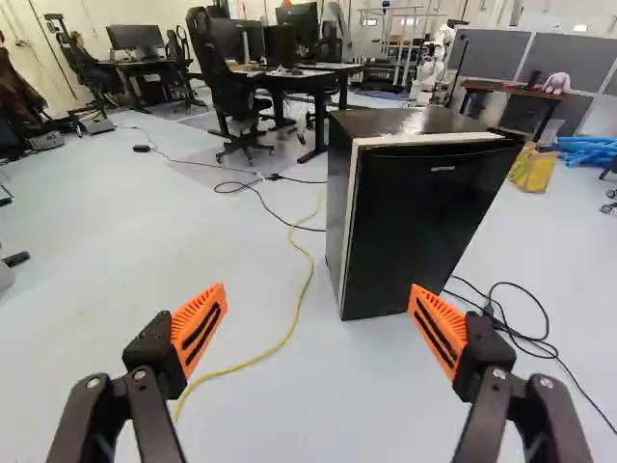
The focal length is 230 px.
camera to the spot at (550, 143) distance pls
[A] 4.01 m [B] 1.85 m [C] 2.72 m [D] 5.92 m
C
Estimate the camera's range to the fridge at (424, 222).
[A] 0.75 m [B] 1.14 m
A
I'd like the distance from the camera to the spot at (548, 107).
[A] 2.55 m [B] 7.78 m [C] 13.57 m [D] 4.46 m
A
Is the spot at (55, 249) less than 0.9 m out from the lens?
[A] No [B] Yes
A
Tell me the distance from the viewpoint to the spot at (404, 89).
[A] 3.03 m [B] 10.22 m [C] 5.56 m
C
